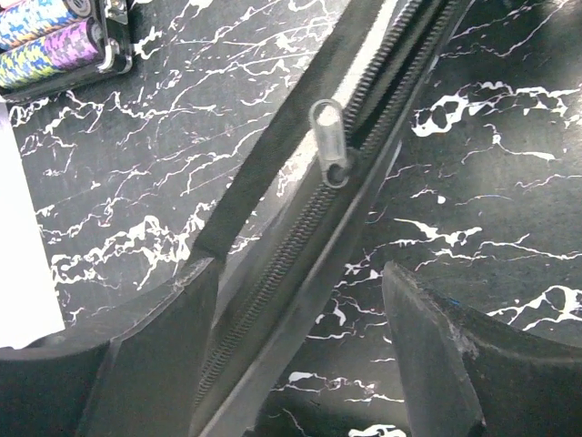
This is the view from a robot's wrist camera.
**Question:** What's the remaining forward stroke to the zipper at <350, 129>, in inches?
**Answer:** roughly 1.1 in

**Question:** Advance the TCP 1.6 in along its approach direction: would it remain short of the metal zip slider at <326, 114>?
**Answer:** no

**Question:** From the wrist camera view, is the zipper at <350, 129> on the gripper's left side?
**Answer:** no

